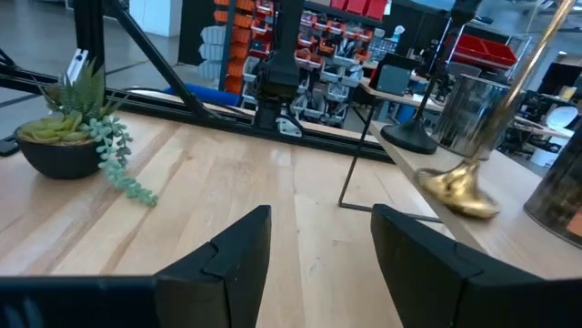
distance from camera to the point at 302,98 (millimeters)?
From the viewpoint of this photo, the point at 302,98 is 2403 millimeters away.
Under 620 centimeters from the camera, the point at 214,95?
yes
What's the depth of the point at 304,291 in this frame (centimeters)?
The camera is separated from the point at 304,291 by 31.3 centimeters.
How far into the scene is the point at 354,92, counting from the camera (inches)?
The point at 354,92 is at a depth of 93.0 inches.
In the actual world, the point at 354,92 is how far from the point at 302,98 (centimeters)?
The direct distance between the point at 354,92 and the point at 302,98 works out to 41.8 centimeters.
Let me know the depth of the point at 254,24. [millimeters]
The distance between the lens and the point at 254,24 is 2623 millimeters.
